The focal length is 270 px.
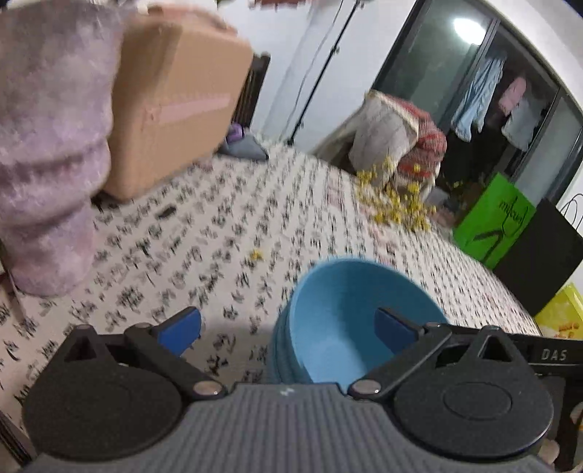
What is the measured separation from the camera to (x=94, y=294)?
21.2 centimetres

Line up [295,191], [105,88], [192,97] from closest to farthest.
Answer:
[105,88] < [192,97] < [295,191]

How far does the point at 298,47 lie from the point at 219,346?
1.955 metres

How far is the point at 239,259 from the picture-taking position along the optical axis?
337 millimetres

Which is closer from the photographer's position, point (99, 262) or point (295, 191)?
point (99, 262)

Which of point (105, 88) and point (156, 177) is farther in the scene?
point (156, 177)

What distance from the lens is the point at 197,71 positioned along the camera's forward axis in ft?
0.955

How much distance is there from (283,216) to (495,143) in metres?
3.482

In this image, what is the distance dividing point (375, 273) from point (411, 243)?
42.9 centimetres

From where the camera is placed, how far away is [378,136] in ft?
3.594

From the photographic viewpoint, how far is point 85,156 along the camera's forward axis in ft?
0.478

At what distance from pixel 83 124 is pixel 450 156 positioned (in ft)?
11.479

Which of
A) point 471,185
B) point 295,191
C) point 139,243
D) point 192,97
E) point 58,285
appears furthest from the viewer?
point 471,185

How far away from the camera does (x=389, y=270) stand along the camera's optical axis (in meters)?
0.227

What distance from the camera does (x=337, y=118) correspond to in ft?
6.006

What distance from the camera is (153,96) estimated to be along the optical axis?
238mm

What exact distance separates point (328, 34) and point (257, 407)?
1934 millimetres

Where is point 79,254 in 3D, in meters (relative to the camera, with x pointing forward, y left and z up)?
(0.198, 0.194, -0.012)

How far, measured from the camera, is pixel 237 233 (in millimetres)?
374

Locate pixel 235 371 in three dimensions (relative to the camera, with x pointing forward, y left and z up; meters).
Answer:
(0.224, 0.048, -0.118)

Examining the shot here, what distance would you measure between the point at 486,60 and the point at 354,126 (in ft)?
7.543

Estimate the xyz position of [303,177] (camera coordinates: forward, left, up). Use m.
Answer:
(0.629, -0.036, 0.151)
